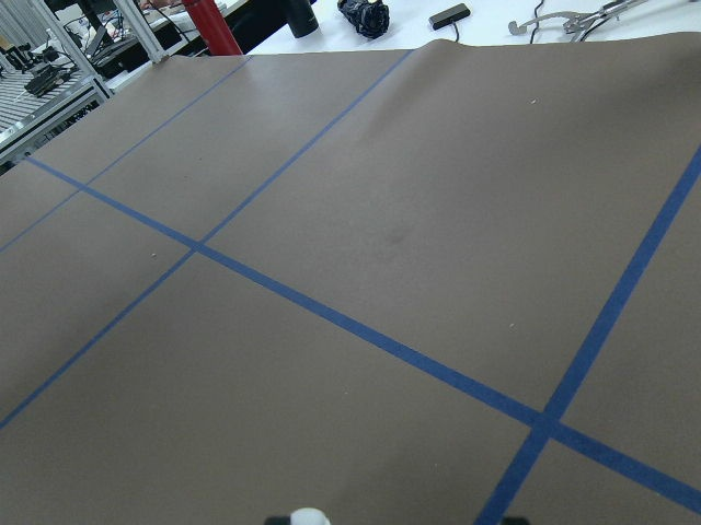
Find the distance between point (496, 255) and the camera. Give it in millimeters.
372 mm.
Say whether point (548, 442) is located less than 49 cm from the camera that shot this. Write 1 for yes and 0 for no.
1
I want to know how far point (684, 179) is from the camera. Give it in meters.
0.352 m.
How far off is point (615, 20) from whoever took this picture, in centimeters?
74.8 cm.
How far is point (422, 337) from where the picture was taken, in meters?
0.346 m.
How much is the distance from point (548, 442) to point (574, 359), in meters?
0.053 m.
